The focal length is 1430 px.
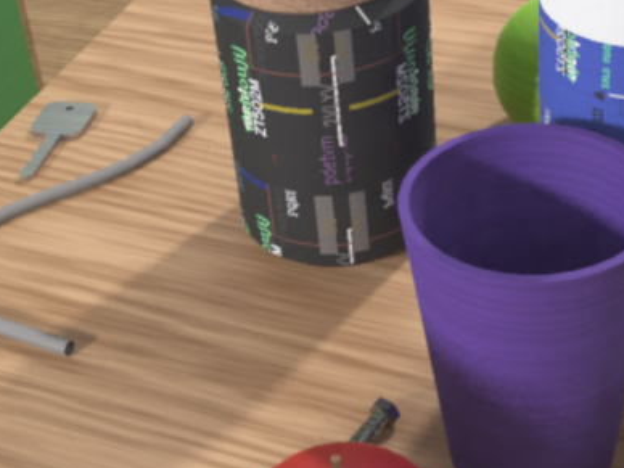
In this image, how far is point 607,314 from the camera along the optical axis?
0.40 meters

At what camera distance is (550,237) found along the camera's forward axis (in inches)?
18.09

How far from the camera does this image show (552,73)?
1.497 ft

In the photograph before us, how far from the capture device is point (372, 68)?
0.50m

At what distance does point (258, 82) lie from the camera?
50.9 centimetres
